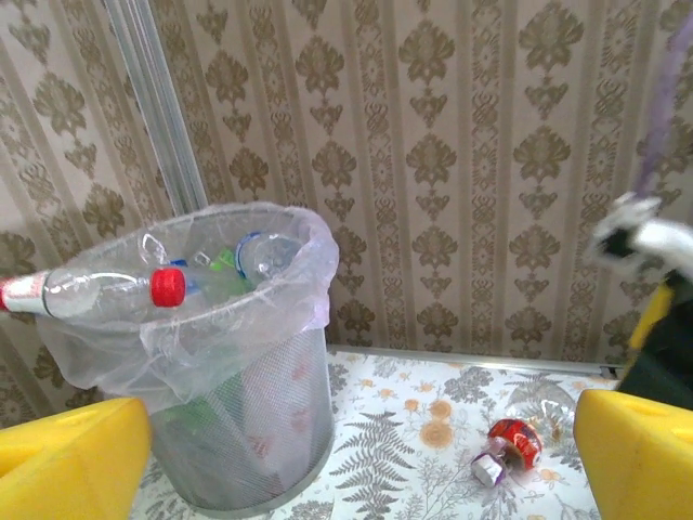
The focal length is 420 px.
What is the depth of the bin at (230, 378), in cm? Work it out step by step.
Real size ~ 25.6 cm
Edges: (53, 355), (326, 362)
Apparent size = sqrt((326 - 53)**2 + (362 - 355)**2) = 273 px
Depth = focal length * real size / apparent size = 420 * 25.6 / 273 = 39.4 cm
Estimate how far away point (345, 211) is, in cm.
65.2
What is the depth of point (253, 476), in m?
0.436
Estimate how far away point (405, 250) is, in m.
0.658
